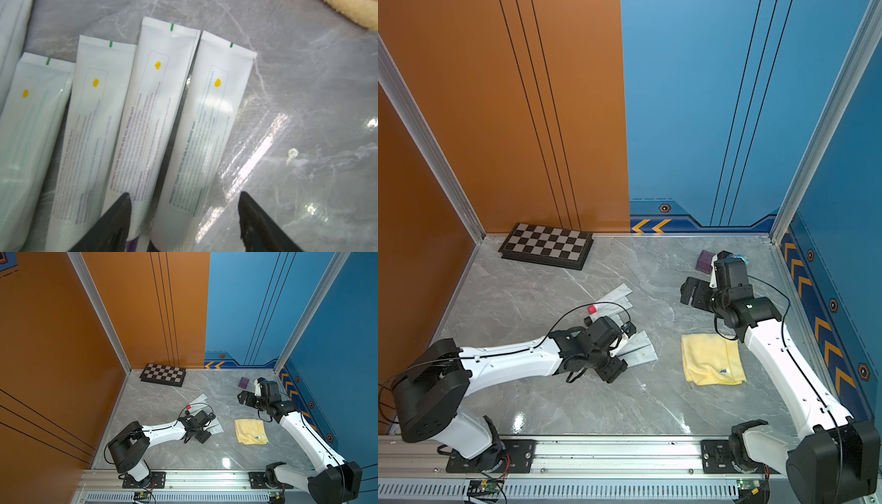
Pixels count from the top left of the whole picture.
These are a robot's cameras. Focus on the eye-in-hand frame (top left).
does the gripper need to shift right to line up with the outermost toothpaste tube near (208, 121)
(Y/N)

Y

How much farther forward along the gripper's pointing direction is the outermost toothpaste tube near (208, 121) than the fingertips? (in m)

0.049 m

